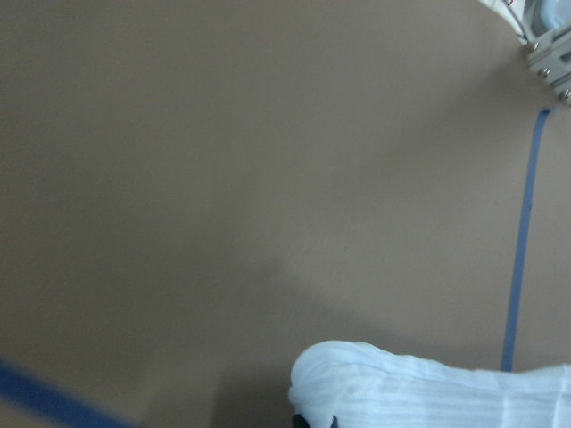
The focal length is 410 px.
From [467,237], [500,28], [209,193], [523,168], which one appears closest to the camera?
[209,193]

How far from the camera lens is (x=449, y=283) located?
0.265m

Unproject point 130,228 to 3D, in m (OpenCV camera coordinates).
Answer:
(-0.069, 0.005, 0.185)

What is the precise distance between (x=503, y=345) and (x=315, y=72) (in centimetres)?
21.6

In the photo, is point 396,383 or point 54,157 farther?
point 396,383

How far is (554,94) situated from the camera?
1.284ft

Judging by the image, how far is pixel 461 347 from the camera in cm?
25.4

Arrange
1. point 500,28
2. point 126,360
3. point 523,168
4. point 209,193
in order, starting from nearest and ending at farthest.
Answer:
point 126,360
point 209,193
point 523,168
point 500,28

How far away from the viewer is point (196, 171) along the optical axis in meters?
0.207

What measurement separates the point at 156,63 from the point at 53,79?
0.049m

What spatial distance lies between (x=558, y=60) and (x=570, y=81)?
0.085 ft

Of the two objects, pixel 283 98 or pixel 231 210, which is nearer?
pixel 231 210

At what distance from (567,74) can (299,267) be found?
0.325 metres

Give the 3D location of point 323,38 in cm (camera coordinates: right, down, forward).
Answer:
(2.5, -11.8, 27.5)

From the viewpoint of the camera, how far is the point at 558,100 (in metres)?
0.393

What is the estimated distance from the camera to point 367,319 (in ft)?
0.749

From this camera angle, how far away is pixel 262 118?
235 mm

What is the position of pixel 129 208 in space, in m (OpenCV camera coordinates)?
(-0.071, -0.004, 0.188)

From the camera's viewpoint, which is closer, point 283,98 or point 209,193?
point 209,193

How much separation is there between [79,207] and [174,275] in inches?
1.96

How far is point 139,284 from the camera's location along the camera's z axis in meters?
0.180

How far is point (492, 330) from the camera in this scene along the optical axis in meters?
0.272

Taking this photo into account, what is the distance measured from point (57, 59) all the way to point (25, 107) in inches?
1.15
